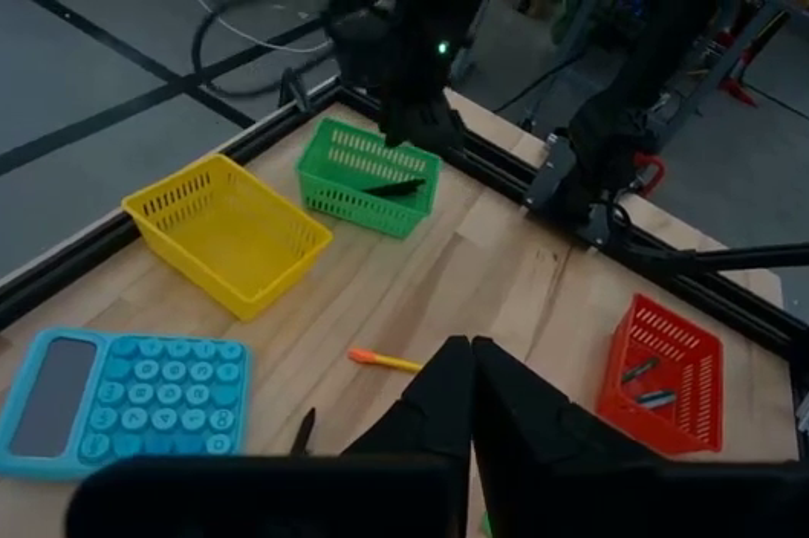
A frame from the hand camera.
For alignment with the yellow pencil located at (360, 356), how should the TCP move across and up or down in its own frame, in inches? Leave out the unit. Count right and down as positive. (-3.0, 6.7)
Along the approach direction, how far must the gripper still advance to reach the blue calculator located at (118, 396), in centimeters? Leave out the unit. 20.7
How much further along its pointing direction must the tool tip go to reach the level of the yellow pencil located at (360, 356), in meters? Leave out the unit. 0.314
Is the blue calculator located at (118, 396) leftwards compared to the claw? Yep
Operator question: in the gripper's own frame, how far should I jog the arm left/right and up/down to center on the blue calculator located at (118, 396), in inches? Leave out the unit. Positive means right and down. (-9.3, 5.7)
